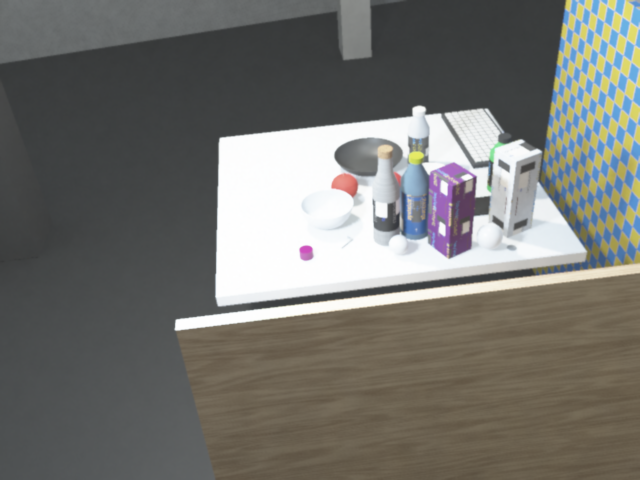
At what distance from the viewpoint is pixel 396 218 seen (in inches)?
58.98

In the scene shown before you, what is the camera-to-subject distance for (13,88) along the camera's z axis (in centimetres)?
401.6

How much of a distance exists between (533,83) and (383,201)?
8.069 ft

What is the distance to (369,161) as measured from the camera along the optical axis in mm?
1830

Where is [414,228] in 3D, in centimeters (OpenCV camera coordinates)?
(21.0, -2.5, 152.5)

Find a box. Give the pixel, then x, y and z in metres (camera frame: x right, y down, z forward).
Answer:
(514, 187), at (0.410, -0.111, 1.450)

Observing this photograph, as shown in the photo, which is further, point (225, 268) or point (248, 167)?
point (248, 167)

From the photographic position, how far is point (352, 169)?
1.802 metres

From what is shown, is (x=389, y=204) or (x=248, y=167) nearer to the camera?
(x=389, y=204)

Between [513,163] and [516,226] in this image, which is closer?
[513,163]

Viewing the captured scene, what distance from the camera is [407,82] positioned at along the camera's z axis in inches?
146.11

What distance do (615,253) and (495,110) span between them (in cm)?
174.4

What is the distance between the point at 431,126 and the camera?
1.972 m

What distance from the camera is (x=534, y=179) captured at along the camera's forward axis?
146.7 centimetres

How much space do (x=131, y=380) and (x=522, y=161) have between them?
1.345 meters

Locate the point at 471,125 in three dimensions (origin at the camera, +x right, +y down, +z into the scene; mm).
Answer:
(424, -320, 1925)

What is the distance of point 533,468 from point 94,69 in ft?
12.106

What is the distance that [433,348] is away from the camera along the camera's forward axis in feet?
3.459
